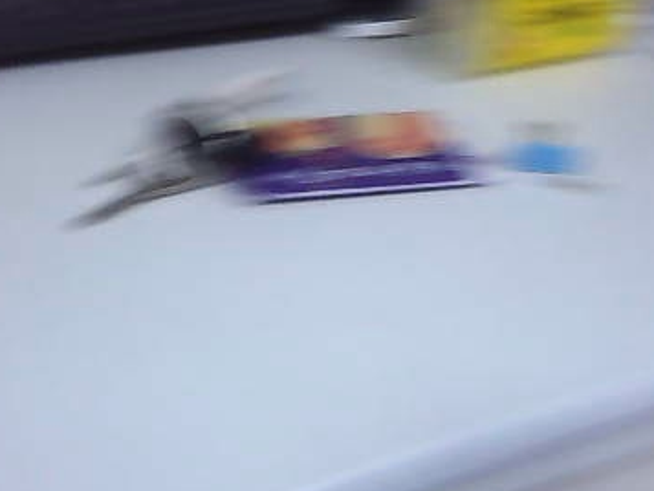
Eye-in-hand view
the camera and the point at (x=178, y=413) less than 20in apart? yes
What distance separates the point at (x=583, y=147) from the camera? 15in
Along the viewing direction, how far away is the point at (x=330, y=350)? 10in
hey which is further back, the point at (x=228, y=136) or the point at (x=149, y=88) the point at (x=149, y=88)
